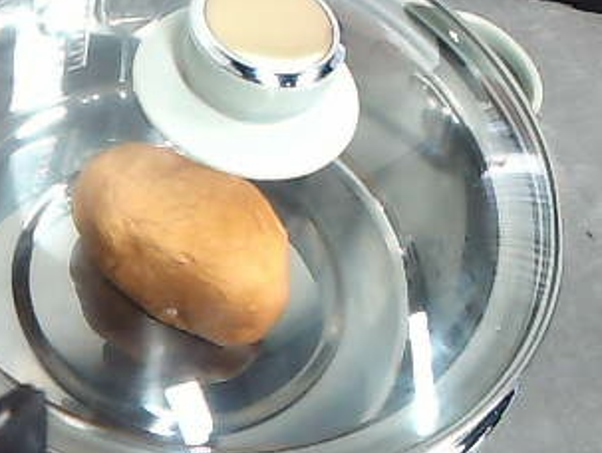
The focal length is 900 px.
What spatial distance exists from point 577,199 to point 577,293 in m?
0.066

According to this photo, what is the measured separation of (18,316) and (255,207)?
10.4 centimetres

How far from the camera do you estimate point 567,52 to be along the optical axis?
606 millimetres

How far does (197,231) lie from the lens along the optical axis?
1.073 feet

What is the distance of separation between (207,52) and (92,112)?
0.492 feet

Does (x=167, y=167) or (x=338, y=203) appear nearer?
(x=167, y=167)

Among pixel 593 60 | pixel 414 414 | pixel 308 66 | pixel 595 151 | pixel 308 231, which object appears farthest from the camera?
pixel 593 60

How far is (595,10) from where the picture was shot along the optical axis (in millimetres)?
638

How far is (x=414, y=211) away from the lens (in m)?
0.401

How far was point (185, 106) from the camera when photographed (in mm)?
266

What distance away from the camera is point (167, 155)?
1.122 ft

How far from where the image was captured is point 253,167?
0.866 feet

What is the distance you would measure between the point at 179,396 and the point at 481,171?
0.493ft

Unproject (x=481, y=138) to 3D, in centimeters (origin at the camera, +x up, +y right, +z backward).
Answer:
(3.6, 7.3, -35.9)

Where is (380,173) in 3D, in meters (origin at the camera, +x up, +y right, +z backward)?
(0.024, 0.037, -0.412)

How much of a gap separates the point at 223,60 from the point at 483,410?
0.131 m

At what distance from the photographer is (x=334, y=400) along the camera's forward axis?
38.2cm

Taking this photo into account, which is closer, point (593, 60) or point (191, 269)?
point (191, 269)

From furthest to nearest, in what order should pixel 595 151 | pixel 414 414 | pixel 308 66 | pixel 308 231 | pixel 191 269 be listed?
1. pixel 595 151
2. pixel 308 231
3. pixel 191 269
4. pixel 414 414
5. pixel 308 66

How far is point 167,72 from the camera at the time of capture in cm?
27.3

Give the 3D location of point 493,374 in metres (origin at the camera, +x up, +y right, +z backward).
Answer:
(-0.047, 0.062, -0.288)

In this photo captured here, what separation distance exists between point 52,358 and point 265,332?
0.082 m

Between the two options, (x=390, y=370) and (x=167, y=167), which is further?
(x=390, y=370)
